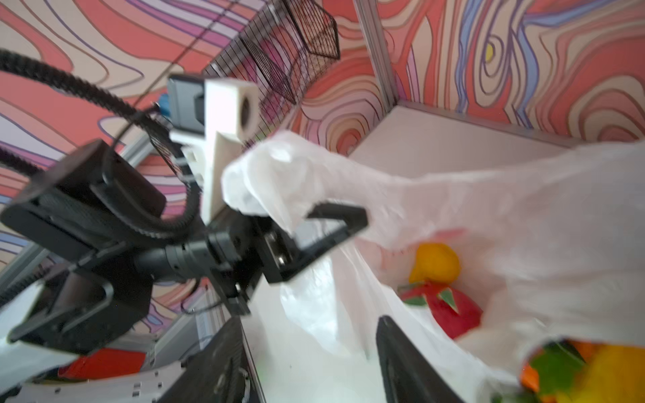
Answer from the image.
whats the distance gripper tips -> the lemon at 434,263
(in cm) Distance from the fingertips to the lemon at 434,263: 31.4 cm.
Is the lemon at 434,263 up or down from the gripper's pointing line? To aim directly at the lemon at 434,263, the end effector must shift, in its own frame, down.
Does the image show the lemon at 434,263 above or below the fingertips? In the image, the lemon at 434,263 is above the fingertips.
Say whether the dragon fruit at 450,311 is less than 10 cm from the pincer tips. Nope
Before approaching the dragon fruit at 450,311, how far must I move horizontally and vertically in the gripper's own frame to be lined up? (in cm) Move 18.2 cm to the right and 16.0 cm down.
